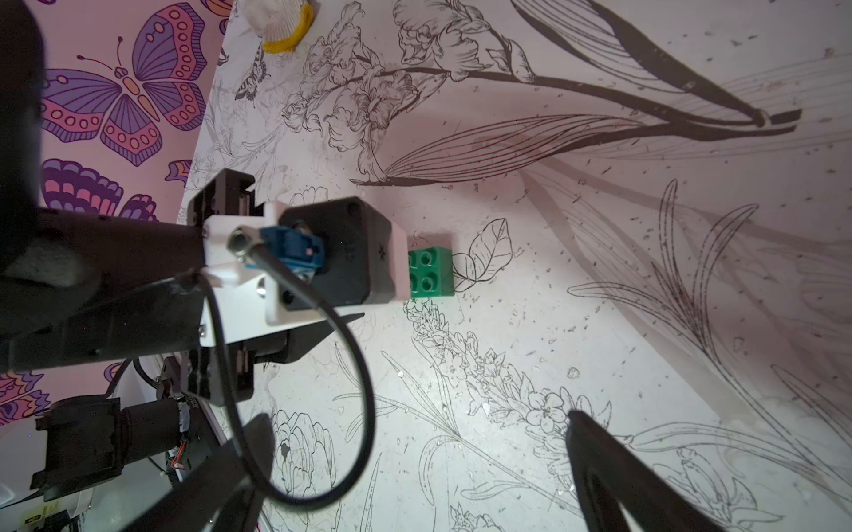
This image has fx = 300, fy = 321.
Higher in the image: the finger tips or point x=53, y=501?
The finger tips are higher in the image.

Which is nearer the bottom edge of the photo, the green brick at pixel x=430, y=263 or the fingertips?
The fingertips are closer to the bottom edge than the green brick at pixel x=430, y=263.

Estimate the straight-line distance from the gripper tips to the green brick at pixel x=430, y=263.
From the end effector fingertips to the green brick at pixel x=430, y=263 it is 11.6 centimeters.

